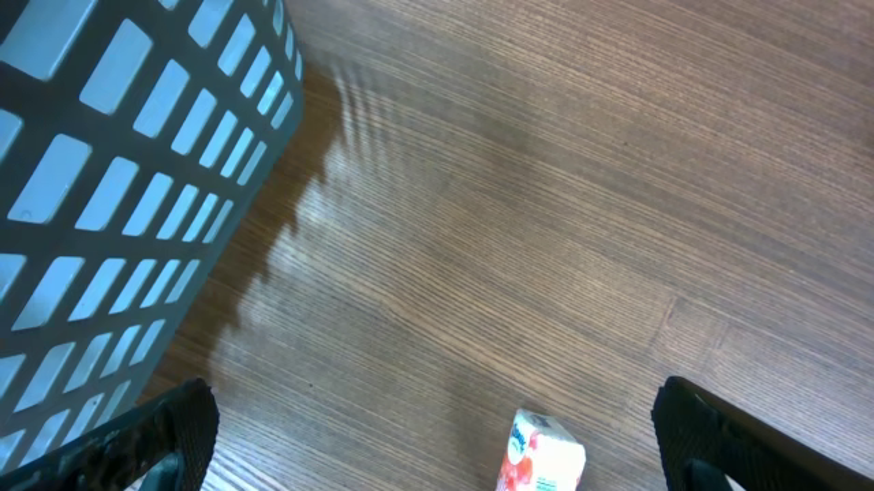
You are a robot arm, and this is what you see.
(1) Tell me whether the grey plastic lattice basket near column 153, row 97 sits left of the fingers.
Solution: Yes.
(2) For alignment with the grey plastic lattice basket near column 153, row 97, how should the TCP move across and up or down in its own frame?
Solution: 9.2 centimetres left, 5.3 centimetres up.
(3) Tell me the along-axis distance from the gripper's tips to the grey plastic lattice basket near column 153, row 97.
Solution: 7.9 centimetres.
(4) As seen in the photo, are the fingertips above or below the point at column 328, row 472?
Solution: Above.
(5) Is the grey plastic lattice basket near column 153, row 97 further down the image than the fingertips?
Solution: No.
